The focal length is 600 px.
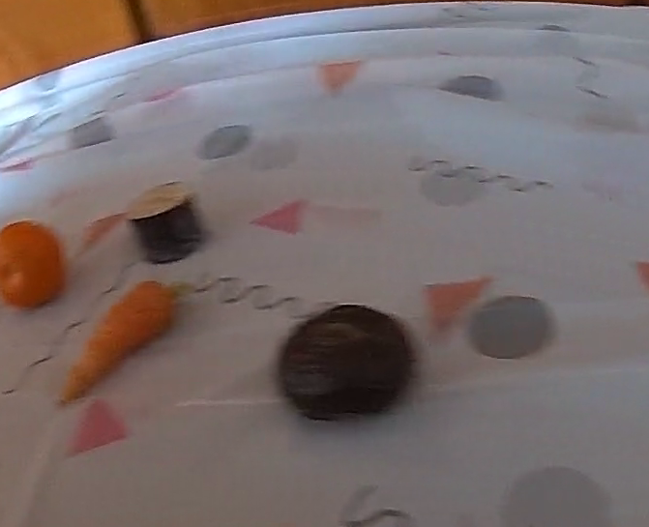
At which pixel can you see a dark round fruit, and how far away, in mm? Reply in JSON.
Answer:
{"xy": [348, 361], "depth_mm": 175}

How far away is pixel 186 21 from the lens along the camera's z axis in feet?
1.48

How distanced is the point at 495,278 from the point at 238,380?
102mm

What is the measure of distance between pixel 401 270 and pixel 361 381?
0.07m

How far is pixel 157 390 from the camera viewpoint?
0.21 metres

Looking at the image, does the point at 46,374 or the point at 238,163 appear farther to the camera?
the point at 238,163

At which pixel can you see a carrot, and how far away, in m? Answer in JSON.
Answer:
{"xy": [123, 334], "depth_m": 0.219}

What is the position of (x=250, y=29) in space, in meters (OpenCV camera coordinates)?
(-0.060, -0.181, 0.431)

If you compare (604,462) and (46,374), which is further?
(46,374)

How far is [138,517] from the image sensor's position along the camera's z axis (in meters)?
0.17

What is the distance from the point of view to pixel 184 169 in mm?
324

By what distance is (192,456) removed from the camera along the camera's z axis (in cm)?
18.2

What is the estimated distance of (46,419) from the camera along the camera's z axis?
0.680 feet

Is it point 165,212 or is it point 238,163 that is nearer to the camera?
point 165,212

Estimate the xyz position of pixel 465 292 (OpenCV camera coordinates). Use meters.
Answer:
(0.052, 0.010, 0.216)

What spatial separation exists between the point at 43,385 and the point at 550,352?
19.6 centimetres

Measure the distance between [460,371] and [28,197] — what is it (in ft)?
0.96

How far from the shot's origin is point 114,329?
219 mm

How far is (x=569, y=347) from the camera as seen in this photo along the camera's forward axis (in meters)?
0.19
